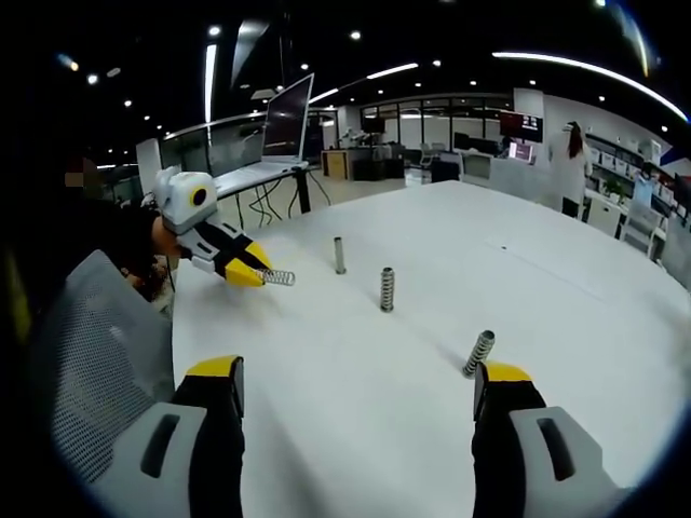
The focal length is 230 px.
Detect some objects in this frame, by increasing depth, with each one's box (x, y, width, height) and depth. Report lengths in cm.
1. white desk: [214, 162, 96, 52]; 47.0 cm
2. black computer monitor: [262, 74, 51, 87]; 52.8 cm
3. black computer monitor: [500, 112, 43, 30]; 209.8 cm
4. black computer monitor: [468, 137, 32, 19]; 395.7 cm
5. black computer monitor: [453, 132, 17, 18]; 416.1 cm
6. black computer monitor: [363, 118, 22, 16]; 458.9 cm
7. white chair: [419, 144, 15, 24]; 530.3 cm

